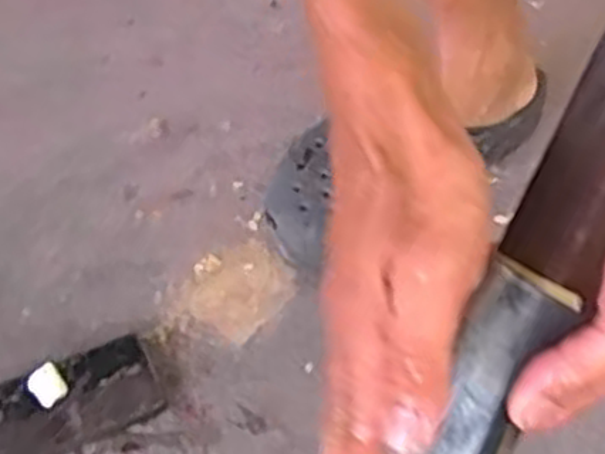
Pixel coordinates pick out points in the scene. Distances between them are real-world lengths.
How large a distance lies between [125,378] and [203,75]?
29.9cm

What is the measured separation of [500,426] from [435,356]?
65 millimetres

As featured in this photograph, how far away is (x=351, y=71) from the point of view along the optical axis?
0.36 meters

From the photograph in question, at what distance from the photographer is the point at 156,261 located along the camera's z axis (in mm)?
757

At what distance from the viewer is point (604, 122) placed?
1.259 ft

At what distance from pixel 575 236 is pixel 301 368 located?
0.36 m

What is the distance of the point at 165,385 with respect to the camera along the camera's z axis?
0.70 metres

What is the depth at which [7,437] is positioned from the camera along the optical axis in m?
0.67

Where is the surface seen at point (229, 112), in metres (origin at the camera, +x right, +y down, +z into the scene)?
(-0.062, -0.099, 0.839)

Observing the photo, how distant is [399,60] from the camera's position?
354mm

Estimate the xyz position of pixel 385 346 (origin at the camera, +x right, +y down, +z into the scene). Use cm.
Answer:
(3.0, 4.3, 35.2)

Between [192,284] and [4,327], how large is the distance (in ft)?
0.45

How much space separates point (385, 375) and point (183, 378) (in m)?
0.37

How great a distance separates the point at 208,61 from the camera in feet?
2.87

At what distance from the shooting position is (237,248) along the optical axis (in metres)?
0.76

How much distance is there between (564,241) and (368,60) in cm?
10.9

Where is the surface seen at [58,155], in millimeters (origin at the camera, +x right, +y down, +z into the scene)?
(-196, -59, 804)

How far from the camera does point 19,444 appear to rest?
669 mm
